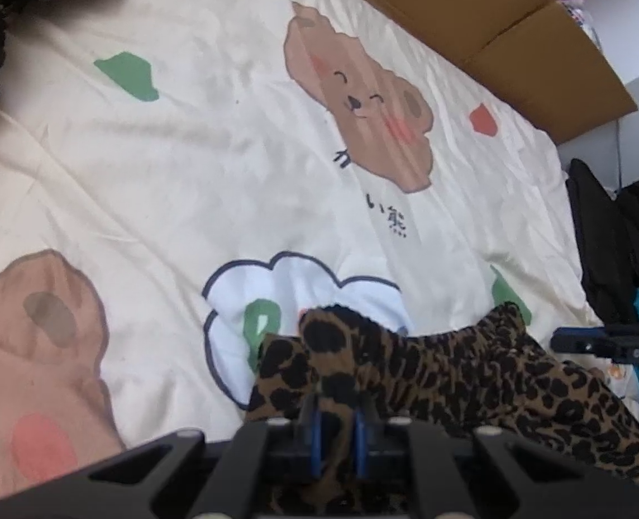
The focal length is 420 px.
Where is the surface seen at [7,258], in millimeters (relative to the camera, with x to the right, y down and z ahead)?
(-157, -6, 166)

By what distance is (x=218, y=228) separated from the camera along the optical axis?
240 millimetres

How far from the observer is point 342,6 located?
0.429m

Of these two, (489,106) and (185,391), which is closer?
(185,391)

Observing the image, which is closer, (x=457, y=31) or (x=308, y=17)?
(x=308, y=17)

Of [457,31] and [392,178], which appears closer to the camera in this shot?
[392,178]

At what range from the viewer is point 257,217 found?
0.847 ft

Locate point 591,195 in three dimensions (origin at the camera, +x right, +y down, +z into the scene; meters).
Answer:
(0.477, -0.128, 0.613)

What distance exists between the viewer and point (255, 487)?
6.6 cm

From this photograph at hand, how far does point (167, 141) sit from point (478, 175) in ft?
1.145

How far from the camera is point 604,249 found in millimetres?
571

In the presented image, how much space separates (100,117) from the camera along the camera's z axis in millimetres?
219

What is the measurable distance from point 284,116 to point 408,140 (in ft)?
0.465

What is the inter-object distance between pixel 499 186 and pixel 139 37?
0.420m

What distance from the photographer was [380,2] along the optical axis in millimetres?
514

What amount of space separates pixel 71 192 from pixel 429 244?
27.6 centimetres

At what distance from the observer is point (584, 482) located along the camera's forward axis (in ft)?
0.183

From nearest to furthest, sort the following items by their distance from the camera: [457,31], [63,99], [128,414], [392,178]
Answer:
[128,414] → [63,99] → [392,178] → [457,31]

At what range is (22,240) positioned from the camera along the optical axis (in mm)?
173

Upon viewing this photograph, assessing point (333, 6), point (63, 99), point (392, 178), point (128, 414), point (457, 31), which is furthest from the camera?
point (457, 31)

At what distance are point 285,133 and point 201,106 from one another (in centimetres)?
6.6

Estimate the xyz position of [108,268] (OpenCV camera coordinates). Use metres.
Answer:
(-0.110, 0.003, 0.196)

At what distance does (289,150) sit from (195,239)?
0.104 metres
